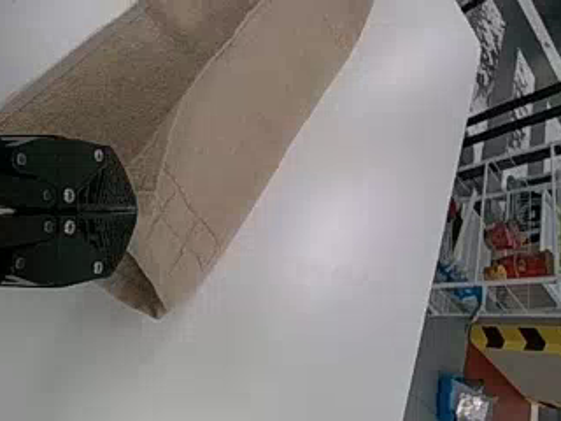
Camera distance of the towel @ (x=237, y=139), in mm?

363 mm

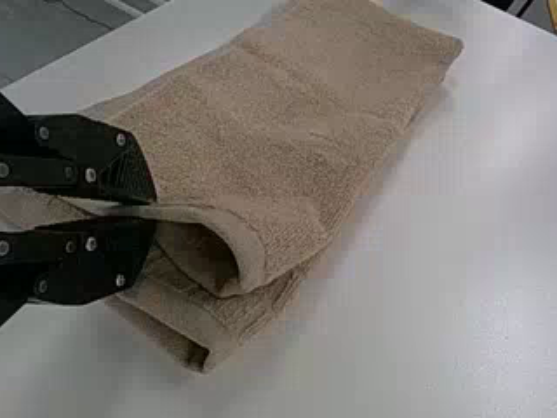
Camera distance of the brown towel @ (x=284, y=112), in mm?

288 mm

